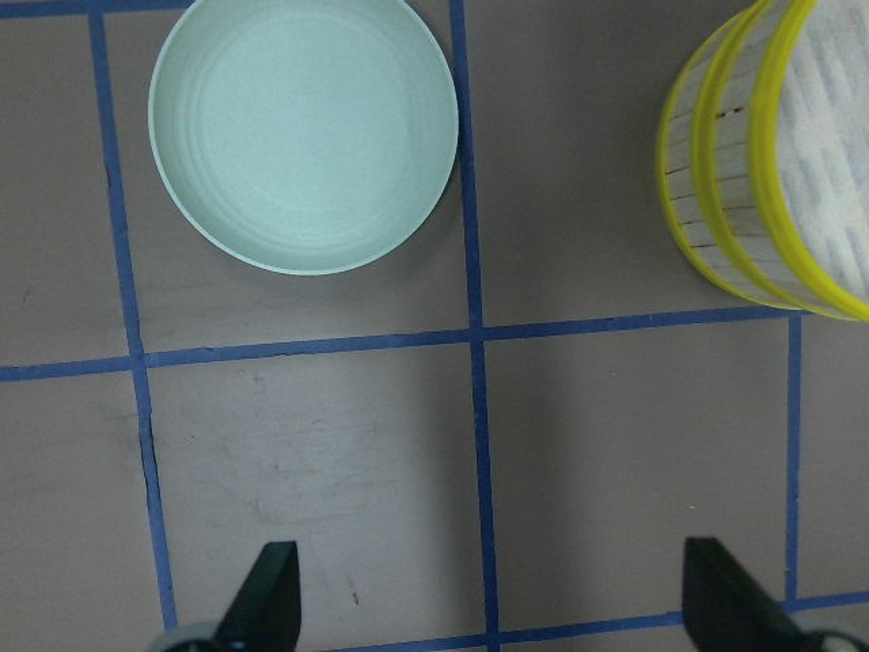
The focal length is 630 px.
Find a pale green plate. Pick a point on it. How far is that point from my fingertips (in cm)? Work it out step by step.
Where the fingertips would meet: pixel (486, 553), depth: about 16.0 cm
Pale green plate: pixel (303, 116), depth: about 42.9 cm
Ahead = object depth - fingertip depth = 42.9 - 16.0 = 26.9 cm
Right of the fingertips: about -10.5 cm
Down from the fingertips: about -20.1 cm
Straight-line distance = sqrt(ahead^2 + right^2 + down^2) = sqrt(26.9^2 + (-10.5)^2 + (-20.1)^2) = 35.2 cm
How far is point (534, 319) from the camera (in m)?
0.460
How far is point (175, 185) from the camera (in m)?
0.412
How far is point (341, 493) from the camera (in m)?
0.466
